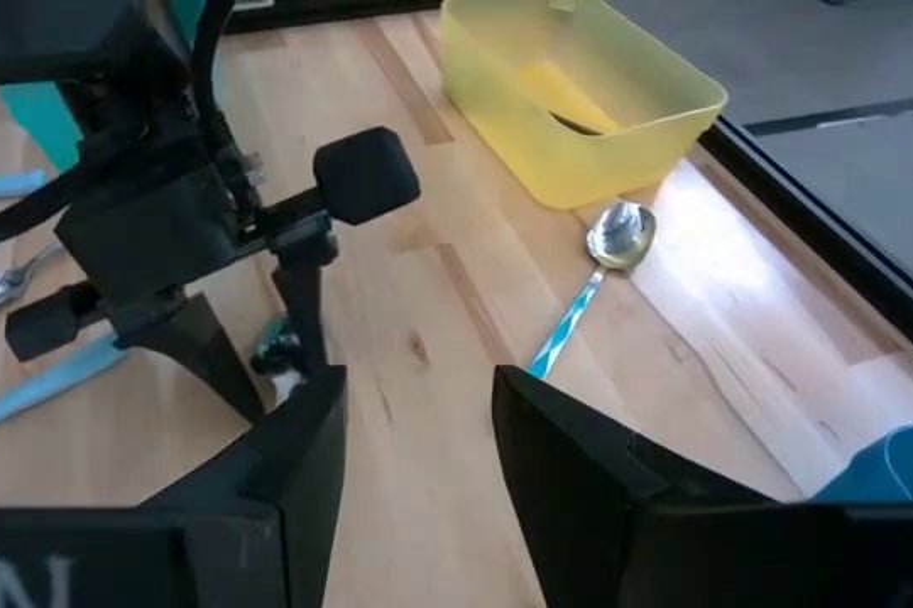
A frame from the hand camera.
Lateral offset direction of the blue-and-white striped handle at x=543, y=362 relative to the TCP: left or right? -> right
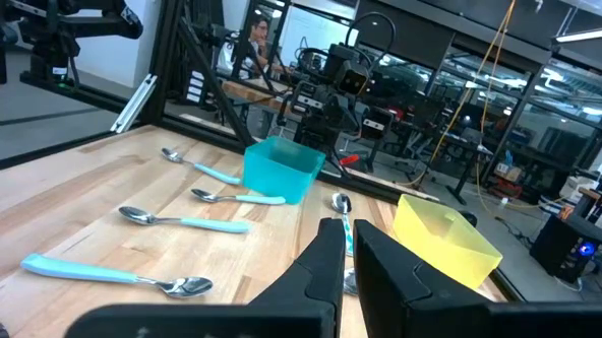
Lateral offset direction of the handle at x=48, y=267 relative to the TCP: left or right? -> left
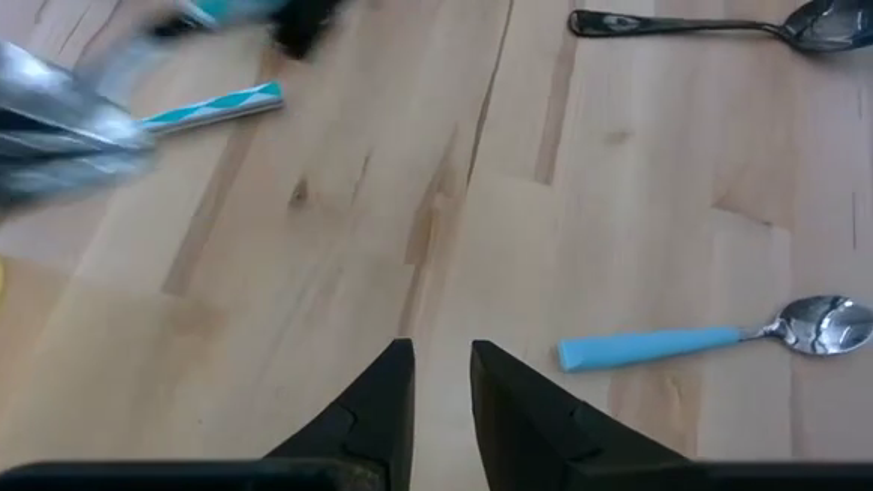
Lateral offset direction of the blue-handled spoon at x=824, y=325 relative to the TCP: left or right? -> right
